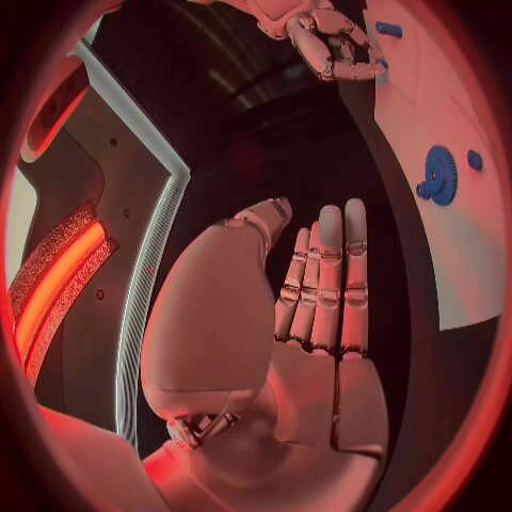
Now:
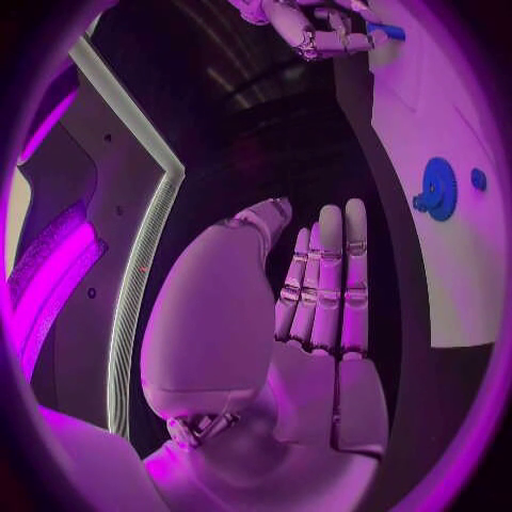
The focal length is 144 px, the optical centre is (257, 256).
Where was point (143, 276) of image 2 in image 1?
[151, 277]
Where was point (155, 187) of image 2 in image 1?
[161, 189]
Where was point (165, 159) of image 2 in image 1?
[171, 161]
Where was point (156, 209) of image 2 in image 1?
[162, 211]
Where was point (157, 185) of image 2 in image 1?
[163, 186]
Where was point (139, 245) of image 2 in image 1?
[146, 247]
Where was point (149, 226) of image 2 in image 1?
[156, 228]
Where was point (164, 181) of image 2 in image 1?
[170, 183]
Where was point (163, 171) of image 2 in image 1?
[169, 173]
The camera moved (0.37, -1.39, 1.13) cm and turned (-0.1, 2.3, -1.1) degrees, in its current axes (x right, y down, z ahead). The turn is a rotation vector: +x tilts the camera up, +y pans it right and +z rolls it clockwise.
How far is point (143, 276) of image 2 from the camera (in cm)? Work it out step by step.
In image 1: (151, 277)
Lens distortion: too large to triangulate
Depth by eye: about 112.5 cm
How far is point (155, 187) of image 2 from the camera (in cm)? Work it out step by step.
In image 1: (161, 189)
Lens distortion: too large to triangulate
Depth by eye: about 124.7 cm
